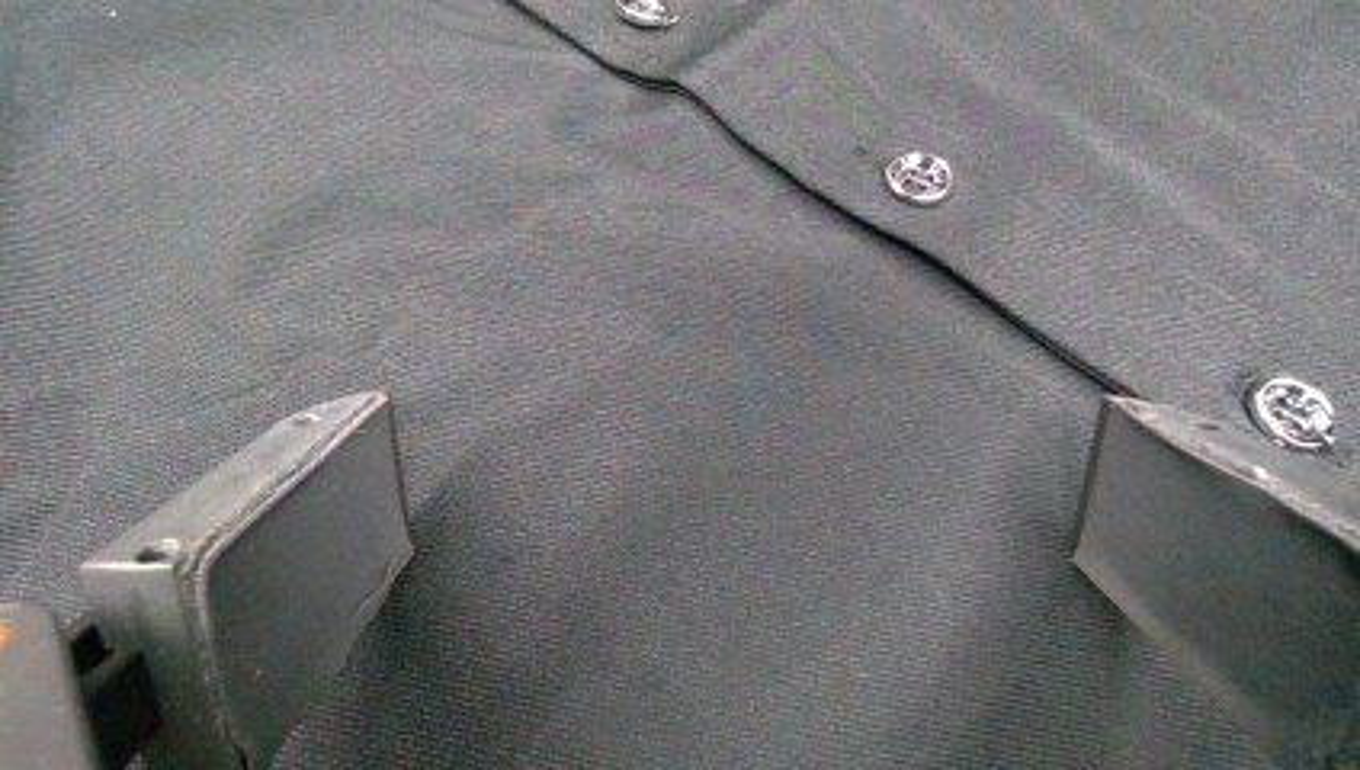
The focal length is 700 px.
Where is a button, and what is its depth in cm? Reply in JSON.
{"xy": [1291, 412], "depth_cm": 10.1}
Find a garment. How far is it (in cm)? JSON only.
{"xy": [530, 216], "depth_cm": 11.8}
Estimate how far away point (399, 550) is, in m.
0.080
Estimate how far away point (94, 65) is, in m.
0.138
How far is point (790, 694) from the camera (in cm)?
8.6
